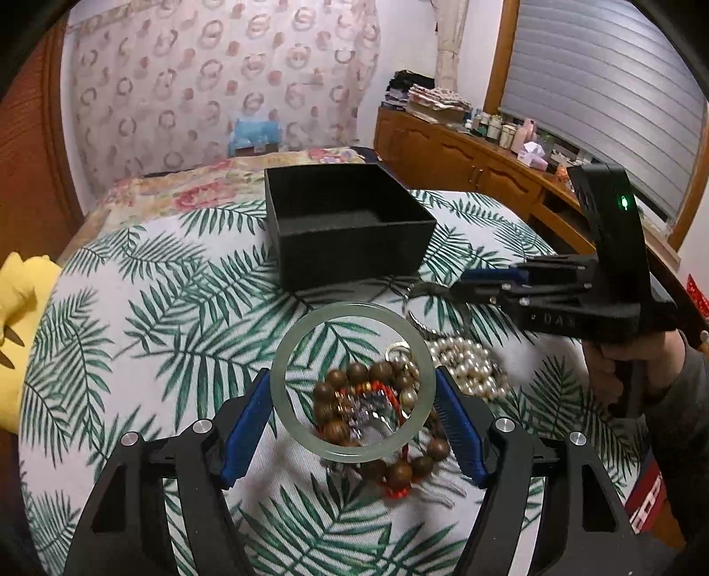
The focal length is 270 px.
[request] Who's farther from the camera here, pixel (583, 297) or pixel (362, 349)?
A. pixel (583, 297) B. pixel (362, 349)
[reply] B. pixel (362, 349)
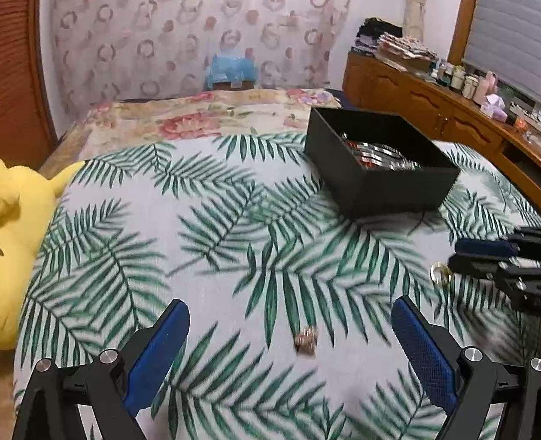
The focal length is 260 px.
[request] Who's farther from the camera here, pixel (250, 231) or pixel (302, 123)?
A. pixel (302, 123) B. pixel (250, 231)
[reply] A. pixel (302, 123)
